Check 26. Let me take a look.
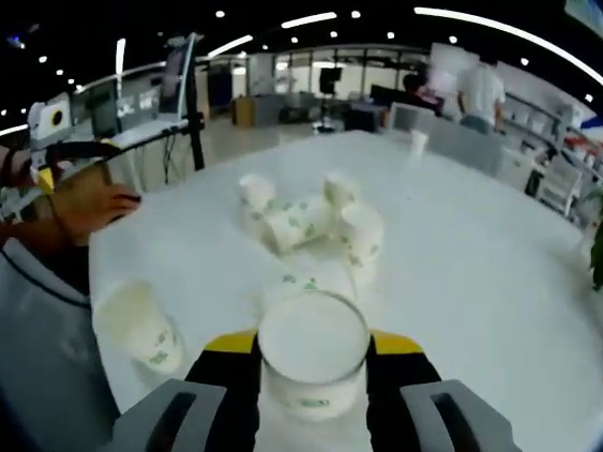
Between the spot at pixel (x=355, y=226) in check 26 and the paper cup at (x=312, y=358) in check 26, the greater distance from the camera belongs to the spot at pixel (x=355, y=226) in check 26.
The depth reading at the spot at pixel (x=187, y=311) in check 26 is 229 millimetres.
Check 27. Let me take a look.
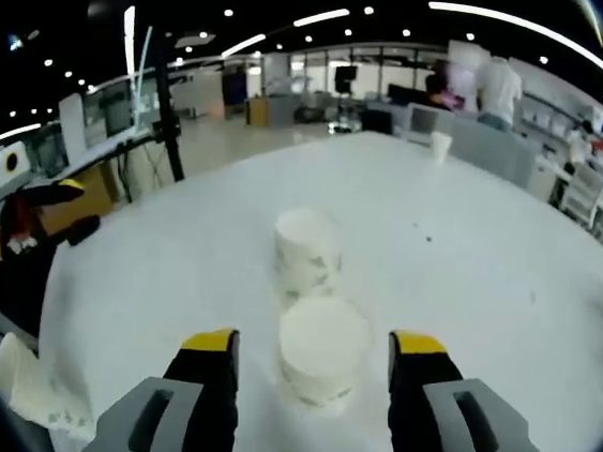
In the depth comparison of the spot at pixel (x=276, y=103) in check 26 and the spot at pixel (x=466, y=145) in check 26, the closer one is the spot at pixel (x=466, y=145) in check 26.
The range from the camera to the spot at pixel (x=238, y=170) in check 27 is 539 millimetres.
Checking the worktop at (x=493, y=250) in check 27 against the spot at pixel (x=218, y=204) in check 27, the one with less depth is the worktop at (x=493, y=250) in check 27.
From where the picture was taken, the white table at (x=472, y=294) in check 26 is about 240 millimetres away.
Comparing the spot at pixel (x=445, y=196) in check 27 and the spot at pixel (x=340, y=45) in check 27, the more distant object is the spot at pixel (x=340, y=45) in check 27.
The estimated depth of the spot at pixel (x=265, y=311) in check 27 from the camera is 211 millimetres.
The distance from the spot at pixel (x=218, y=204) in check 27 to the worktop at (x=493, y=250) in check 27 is 484 millimetres.
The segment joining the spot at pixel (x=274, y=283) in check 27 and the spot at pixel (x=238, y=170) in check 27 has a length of 380 millimetres.
